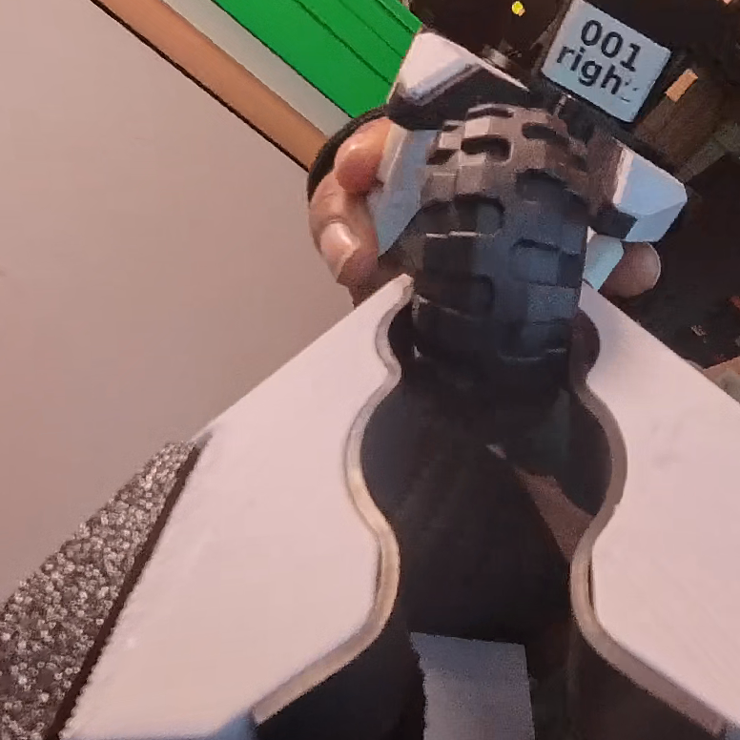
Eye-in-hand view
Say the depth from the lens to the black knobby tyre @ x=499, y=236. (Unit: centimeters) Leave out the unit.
10.7
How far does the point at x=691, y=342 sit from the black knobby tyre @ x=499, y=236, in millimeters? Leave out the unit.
3833
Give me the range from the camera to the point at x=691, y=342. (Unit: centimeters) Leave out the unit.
358.5
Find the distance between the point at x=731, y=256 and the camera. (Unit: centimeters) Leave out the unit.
115.2
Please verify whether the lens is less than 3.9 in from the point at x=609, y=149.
No.
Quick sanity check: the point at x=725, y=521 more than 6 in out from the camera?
No.
